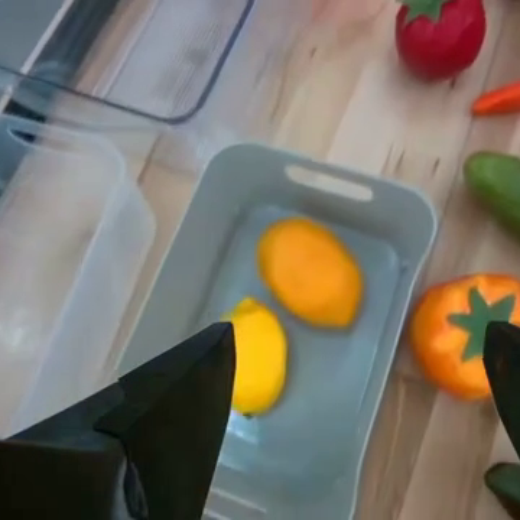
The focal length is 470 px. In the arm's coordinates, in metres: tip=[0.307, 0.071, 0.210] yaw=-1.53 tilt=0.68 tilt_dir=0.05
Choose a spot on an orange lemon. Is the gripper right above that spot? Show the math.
Orange lemon: pixel (311, 270)
Going straight down, the gripper lands at: (337, 399)
Error right in the image ≈ -0.016 m
Error up in the image ≈ 0.071 m
Image right, in the arm's axes = (cos(yaw), sin(yaw)) = (cos(-1.53), sin(-1.53)) = (0.041, -0.999)
Image up, in the arm's axes = (-sin(yaw), cos(yaw)) = (0.999, 0.041)
Move = error right * image right + error up * image up = -0.016 * (0.041, -0.999) + 0.071 * (0.999, 0.041) = (0.070, 0.019) m
Goal = tip + move = (0.307, 0.071) + (0.070, 0.019) = (0.377, 0.090) m
Length of the move = sqrt(0.070^2 + 0.019^2) = 0.073 m
Lined up (within 0.02 m)? 0.073 >= 0.02, so no
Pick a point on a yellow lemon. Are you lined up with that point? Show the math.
Yellow lemon: pixel (254, 354)
Going straight down, the gripper lands at: (337, 399)
Error right in the image ≈ -0.049 m
Error up in the image ≈ 0.024 m
Image right, in the arm's axes = (cos(yaw), sin(yaw)) = (cos(-1.53), sin(-1.53)) = (0.041, -0.999)
Image up, in the arm's axes = (-sin(yaw), cos(yaw)) = (0.999, 0.041)
Move = error right * image right + error up * image up = -0.049 * (0.041, -0.999) + 0.024 * (0.999, 0.041) = (0.022, 0.050) m
Goal = tip + move = (0.307, 0.071) + (0.022, 0.050) = (0.329, 0.121) m
Length of the move = sqrt(0.022^2 + 0.050^2) = 0.055 m
Lined up (within 0.02 m)? 0.055 >= 0.02, so no
